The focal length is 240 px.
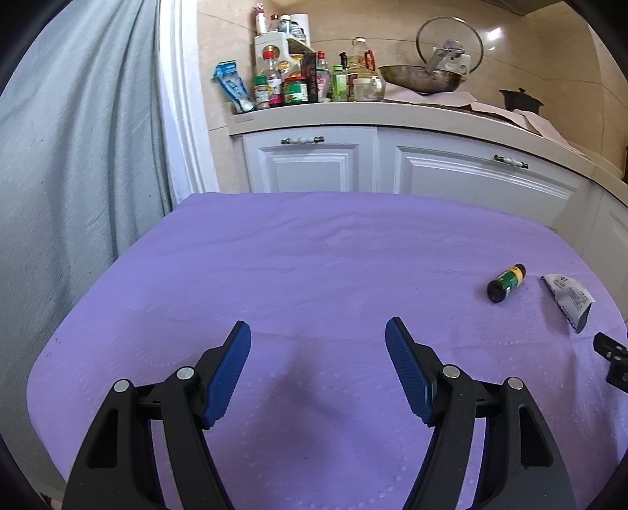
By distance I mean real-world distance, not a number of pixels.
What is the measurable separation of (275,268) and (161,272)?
155mm

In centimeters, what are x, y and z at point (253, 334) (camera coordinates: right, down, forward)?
(-5.3, 5.9, 18.8)

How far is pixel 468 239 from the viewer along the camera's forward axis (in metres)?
0.280

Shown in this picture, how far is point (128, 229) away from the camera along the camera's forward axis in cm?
34.4

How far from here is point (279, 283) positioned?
0.237m

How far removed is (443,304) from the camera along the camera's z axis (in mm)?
198

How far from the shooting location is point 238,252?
28.4cm

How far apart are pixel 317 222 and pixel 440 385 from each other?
0.284 metres

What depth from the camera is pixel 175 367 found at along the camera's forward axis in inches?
6.28

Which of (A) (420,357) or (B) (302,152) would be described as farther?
(B) (302,152)

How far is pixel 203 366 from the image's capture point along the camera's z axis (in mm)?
77

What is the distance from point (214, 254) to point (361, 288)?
0.186 meters

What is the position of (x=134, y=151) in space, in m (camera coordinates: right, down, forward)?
(-0.360, -0.221, 0.332)

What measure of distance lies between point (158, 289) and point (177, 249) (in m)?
0.084

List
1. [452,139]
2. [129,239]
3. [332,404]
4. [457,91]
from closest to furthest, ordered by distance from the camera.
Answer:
[332,404]
[129,239]
[452,139]
[457,91]

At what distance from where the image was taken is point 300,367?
0.163m

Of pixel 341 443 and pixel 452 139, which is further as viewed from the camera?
pixel 452 139

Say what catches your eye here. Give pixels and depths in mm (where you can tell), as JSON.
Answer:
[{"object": "bottle", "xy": [506, 283], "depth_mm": 182}, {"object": "packet", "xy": [569, 300]}]
